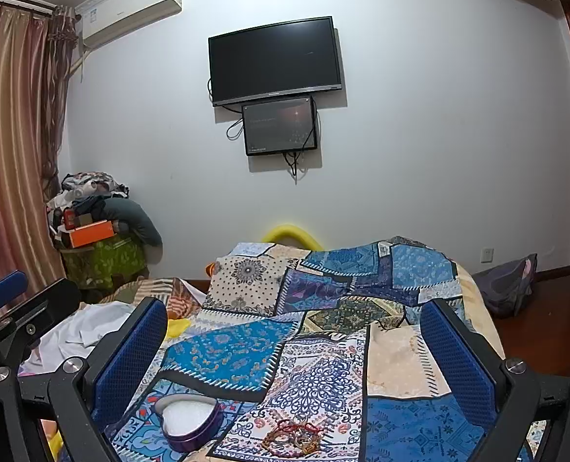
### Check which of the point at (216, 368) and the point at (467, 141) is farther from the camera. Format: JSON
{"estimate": "point at (467, 141)"}

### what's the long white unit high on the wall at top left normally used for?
cooling or heating the room

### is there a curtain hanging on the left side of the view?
Yes, there's a curtain hanging on the left.

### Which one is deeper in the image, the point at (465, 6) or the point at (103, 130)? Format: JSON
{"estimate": "point at (103, 130)"}

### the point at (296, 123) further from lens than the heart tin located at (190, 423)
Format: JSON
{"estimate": true}

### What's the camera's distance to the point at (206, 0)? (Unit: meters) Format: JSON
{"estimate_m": 1.48}

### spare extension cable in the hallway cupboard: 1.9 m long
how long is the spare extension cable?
1.9 m

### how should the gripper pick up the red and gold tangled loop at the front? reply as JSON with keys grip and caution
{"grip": "light pinch on one strand", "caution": "lift slowly so it doesn't snag or pull on the cloth"}

